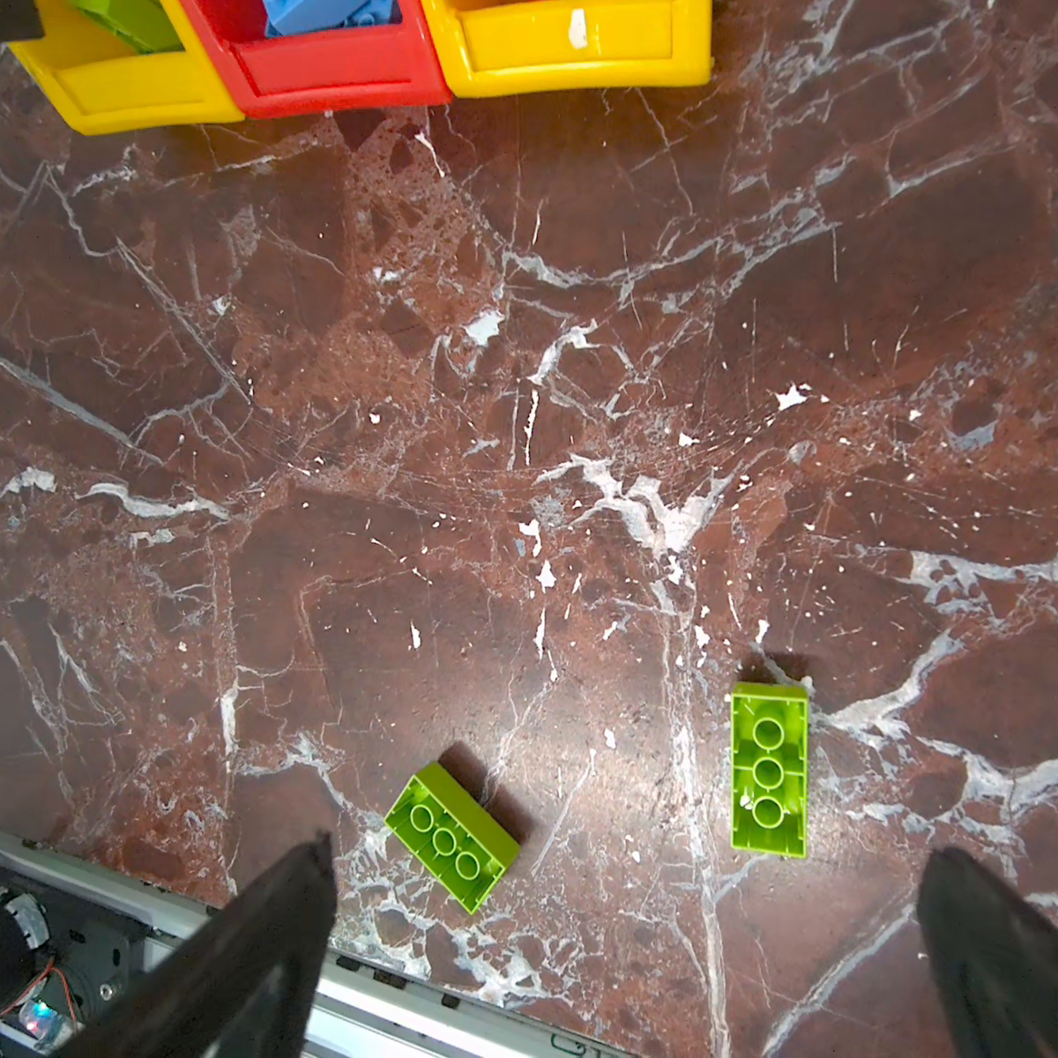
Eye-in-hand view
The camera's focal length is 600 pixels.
If something struck the red bin at (337, 68) on its left as seen in the photo, would the red bin at (337, 68) move toward the edge or the middle of the frame?
Options: the edge | the middle
the middle
Seen through the front of a slide of this image, which side holds the red bin at (337, 68), right or left?
Options: left | right
left
